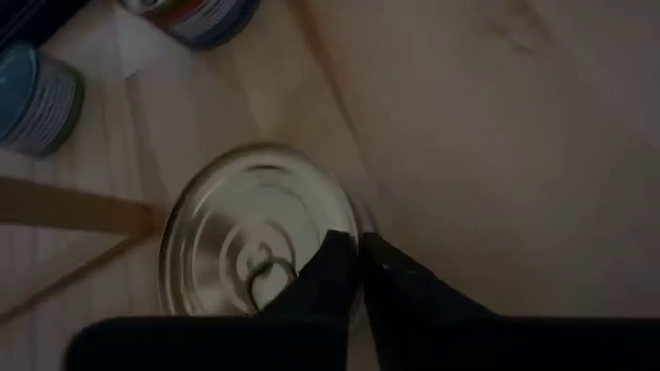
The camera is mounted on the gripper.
Q1. I'd like to know which is nearer the camera: the spot at x=355, y=97 or the golden pull-tab tin at x=253, y=242.
A. the golden pull-tab tin at x=253, y=242
B. the spot at x=355, y=97
A1. A

Q2. distance from camera to the spot at x=173, y=60?
A. 0.224 m
B. 0.096 m
C. 0.146 m
D. 0.342 m
A2. A

Q3. From this vantage point, how far off is the spot at x=143, y=147?
A. 0.332 m
B. 0.143 m
C. 0.218 m
A3. C

